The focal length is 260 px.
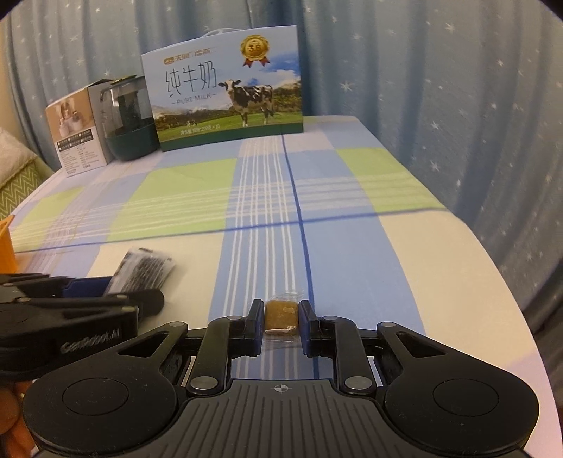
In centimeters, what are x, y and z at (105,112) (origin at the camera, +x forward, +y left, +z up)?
(38.1, 33.9, 25.4)

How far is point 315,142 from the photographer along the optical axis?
404 mm

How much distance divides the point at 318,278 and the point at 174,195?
0.709ft

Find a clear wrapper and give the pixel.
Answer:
(280,314)

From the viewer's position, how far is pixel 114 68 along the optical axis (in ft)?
2.010

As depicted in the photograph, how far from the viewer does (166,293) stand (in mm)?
195

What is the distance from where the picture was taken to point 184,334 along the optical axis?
8.5cm

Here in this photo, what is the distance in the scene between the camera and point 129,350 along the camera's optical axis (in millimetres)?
69

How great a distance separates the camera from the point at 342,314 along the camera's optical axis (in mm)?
171

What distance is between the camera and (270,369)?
14.6 centimetres

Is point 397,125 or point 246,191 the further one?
point 397,125

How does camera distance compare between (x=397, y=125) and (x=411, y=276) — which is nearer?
(x=411, y=276)

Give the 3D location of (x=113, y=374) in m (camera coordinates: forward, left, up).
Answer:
(0.052, 0.044, -0.034)

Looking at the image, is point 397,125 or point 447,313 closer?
point 447,313

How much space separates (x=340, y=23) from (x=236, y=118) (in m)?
0.352

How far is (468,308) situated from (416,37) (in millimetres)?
591

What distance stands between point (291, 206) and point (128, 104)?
1.294ft

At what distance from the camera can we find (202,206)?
0.283 metres
